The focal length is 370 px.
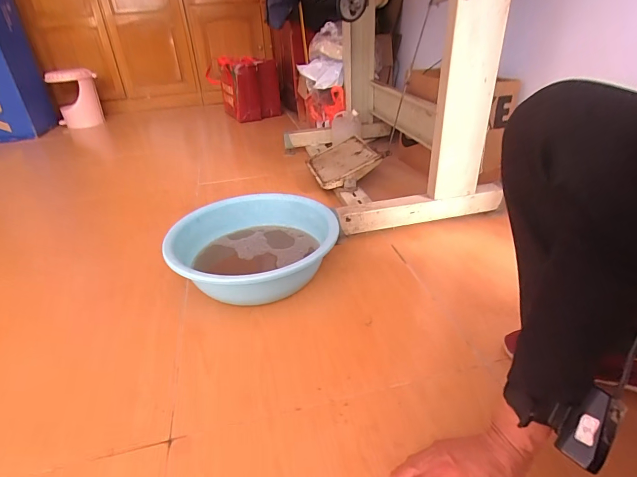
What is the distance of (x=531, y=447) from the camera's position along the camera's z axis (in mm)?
367

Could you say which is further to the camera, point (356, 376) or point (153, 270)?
point (153, 270)

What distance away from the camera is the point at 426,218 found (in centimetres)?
96.9

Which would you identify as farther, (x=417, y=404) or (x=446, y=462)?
(x=417, y=404)

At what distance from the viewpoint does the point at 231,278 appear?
0.66 meters

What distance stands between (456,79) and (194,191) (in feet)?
2.93

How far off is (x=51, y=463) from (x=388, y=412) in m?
0.47

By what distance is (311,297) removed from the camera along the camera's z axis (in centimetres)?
76.2

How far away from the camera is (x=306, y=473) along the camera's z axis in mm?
484

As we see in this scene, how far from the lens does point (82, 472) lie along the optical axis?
495 mm

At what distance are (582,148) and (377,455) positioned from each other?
17.55 inches

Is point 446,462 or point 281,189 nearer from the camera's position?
point 446,462

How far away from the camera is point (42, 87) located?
7.319 ft

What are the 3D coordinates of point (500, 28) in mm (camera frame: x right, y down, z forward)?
(373, -430, 766)

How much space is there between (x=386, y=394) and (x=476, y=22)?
0.72 m

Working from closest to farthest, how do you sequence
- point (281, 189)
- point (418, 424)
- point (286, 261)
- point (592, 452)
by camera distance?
point (592, 452), point (418, 424), point (286, 261), point (281, 189)

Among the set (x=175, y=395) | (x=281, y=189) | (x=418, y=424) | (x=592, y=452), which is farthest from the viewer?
(x=281, y=189)

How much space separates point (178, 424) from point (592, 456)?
1.666 feet

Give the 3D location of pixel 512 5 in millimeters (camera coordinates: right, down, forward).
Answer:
(395, -473, 760)

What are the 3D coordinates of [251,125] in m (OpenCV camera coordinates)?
(-0.370, -0.624, 2.062)

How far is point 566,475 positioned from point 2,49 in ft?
9.51

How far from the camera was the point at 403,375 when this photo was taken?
0.61m

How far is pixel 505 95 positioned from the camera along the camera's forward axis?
3.323ft
